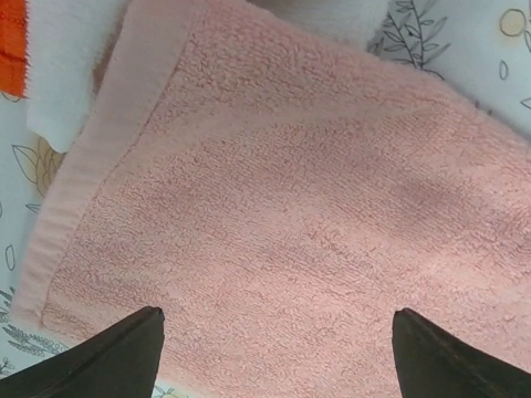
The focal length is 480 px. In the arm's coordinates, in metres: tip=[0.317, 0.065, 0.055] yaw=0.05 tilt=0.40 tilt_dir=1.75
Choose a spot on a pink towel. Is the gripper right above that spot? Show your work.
Pink towel: at (294, 196)
Where the gripper would land: (285, 250)
Offset right in the image ≈ 0.004 m
Offset up in the image ≈ 0.023 m
Image right, in the arm's axes = (cos(yaw), sin(yaw)) = (cos(0.05), sin(0.05)) = (0.999, 0.050)
Image up, in the arm's axes = (-sin(yaw), cos(yaw)) = (-0.050, 0.999)
Move = offset right × image right + offset up × image up = 0.004 × (0.999, 0.050) + 0.023 × (-0.050, 0.999) = (0.003, 0.023) m
New position = tip + move = (0.317, 0.065) + (0.003, 0.023) = (0.320, 0.088) m
Distance to move = √(0.003² + 0.023²) = 0.023 m
Lined up (within 0.02 m)? 0.023 ≥ 0.02, so no
